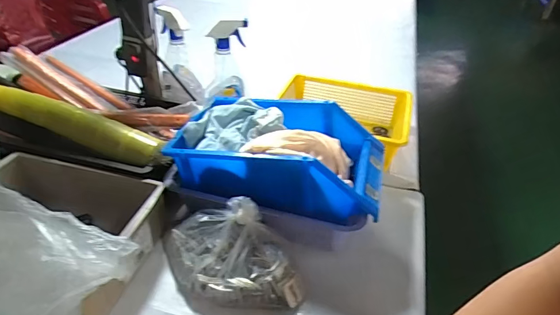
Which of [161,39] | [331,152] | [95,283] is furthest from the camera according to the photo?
[161,39]

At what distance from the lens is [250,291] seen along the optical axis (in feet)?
1.821

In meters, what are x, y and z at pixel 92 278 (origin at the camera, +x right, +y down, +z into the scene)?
(-0.212, 0.137, 0.436)

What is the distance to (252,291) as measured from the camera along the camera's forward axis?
554 millimetres

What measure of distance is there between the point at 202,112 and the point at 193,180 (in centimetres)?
14.3

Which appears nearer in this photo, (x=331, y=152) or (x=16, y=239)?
(x=16, y=239)

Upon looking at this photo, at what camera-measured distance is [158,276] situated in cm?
60.7

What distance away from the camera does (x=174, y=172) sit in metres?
0.674

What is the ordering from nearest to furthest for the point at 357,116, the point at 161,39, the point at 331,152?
the point at 331,152, the point at 161,39, the point at 357,116

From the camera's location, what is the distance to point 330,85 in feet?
3.189

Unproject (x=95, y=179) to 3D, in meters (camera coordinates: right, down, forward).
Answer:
(-0.317, 0.038, 0.661)

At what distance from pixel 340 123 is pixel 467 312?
0.484 m

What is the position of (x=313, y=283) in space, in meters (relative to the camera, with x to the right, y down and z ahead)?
(0.052, 0.195, 0.596)

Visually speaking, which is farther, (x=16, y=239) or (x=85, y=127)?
(x=85, y=127)

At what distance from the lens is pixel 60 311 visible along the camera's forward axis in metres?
0.415

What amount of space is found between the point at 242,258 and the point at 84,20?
1.866 meters

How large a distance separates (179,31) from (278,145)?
1.278ft

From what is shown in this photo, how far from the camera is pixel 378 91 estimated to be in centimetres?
97.1

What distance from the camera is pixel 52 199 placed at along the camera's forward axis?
2.273ft

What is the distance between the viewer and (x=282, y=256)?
1.924 ft

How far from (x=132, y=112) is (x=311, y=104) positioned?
0.348 metres

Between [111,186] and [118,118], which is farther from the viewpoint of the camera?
[118,118]

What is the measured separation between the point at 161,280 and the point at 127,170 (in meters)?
0.191
